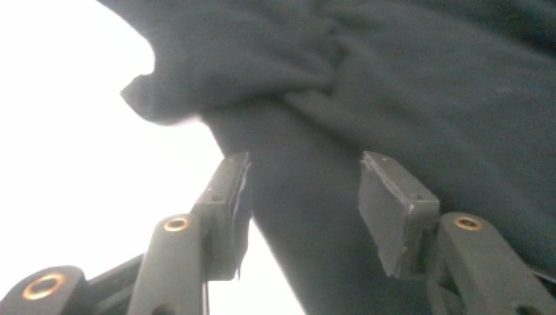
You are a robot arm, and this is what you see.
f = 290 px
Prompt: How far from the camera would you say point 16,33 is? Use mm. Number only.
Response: 178

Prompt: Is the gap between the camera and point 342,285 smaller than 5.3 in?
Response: yes

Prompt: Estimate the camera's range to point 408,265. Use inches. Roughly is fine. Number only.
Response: 3

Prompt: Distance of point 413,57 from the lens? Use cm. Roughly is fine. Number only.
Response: 17

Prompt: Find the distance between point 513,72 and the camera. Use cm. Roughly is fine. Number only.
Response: 17

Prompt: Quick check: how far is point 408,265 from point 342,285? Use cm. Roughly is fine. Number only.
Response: 4

